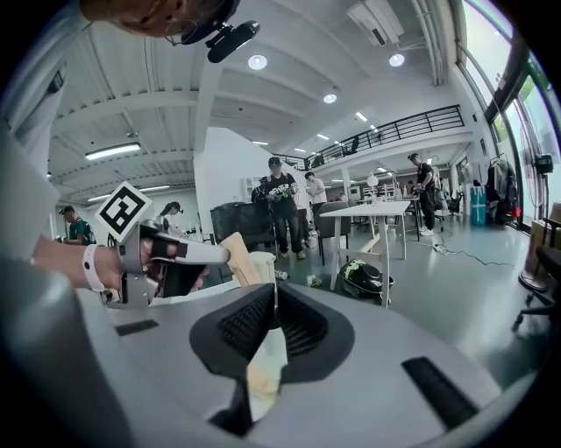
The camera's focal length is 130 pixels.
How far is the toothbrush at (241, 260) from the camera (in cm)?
20.6
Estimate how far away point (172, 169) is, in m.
3.396
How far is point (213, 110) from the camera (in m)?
4.142
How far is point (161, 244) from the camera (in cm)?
13.2
